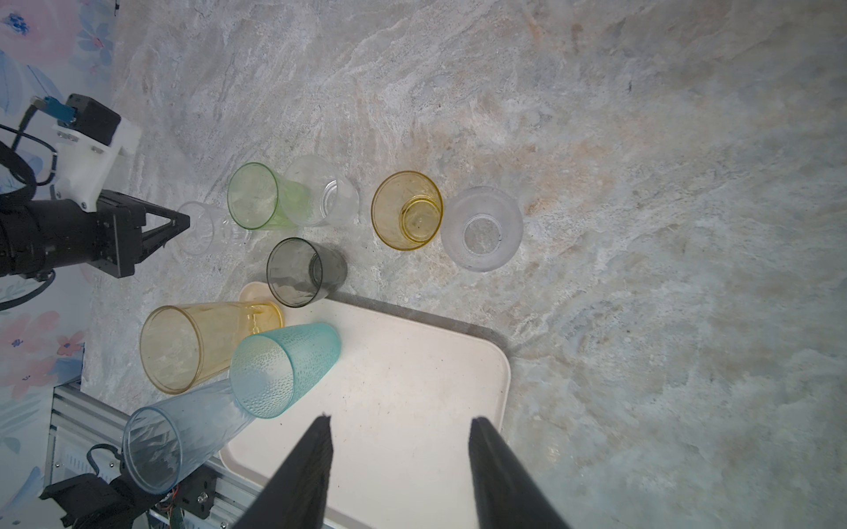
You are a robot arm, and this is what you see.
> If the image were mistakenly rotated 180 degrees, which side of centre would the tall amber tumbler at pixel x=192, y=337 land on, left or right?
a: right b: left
a
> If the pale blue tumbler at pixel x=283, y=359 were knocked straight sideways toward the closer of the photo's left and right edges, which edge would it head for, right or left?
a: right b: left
b
